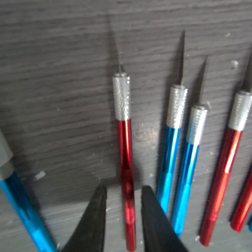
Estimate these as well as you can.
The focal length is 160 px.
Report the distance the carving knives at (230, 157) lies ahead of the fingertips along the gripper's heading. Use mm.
10 millimetres
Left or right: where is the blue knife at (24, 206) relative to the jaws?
Left
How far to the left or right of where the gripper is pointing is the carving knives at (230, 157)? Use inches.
Right by 2.6 inches
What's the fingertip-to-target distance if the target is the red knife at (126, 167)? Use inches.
0.9 inches
